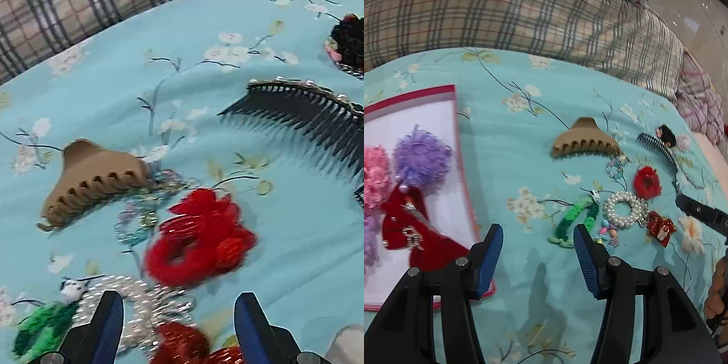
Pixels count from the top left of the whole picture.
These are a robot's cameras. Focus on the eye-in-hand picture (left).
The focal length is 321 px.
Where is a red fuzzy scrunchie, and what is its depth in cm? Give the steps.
Pixel: (194, 245)
Edge pixels: (145, 269), (240, 214)
Span in pixels = √((240 - 145)² + (269 - 214)²) = 110 px
Real span ≈ 6.6 cm
Distance from the camera = focal length × real span / span in pixels = 321 × 6.6 / 110 = 19.3 cm
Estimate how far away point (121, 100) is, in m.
0.298
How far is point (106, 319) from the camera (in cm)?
9.9
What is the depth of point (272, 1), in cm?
27.4
